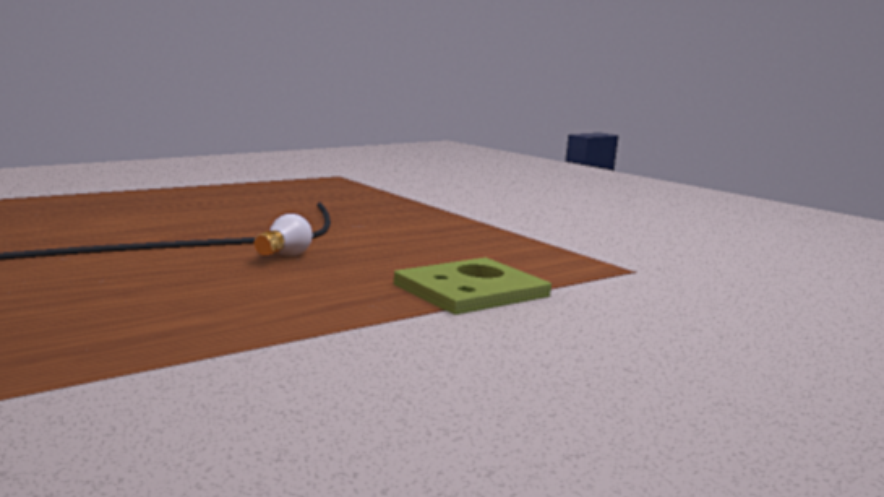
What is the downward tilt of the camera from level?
about 15°
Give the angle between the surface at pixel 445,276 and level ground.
about 2°
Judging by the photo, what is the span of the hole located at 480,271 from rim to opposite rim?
about 2.8 centimetres
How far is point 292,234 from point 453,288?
about 11.4 centimetres
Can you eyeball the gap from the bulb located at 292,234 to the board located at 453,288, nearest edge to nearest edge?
about 6.9 centimetres
